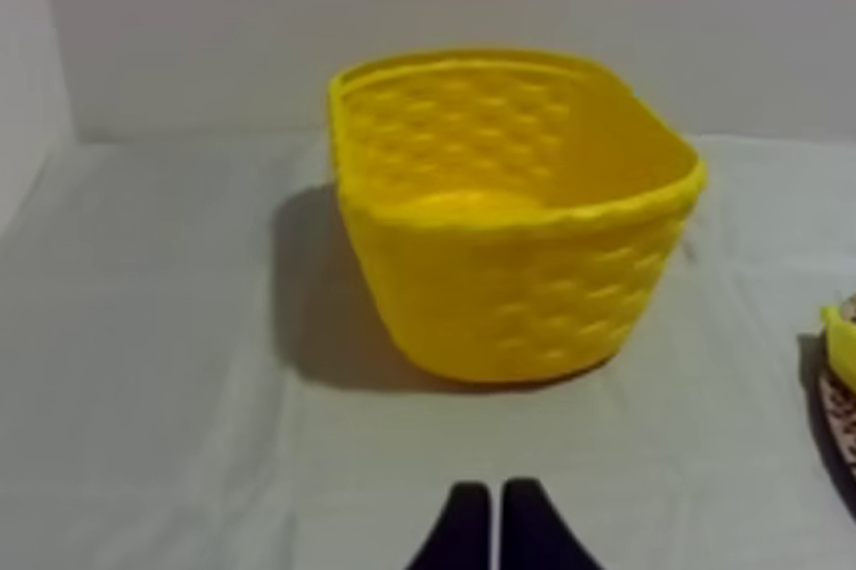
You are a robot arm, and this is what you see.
Question: Can you estimate how wide the yellow basket at (520, 180) actually is? Report lengths in centimeters.
Answer: 17.1 centimetres.

Question: distance from camera to the yellow basket at (520, 180)? Report lengths in centimeters.
Answer: 56.8 centimetres.

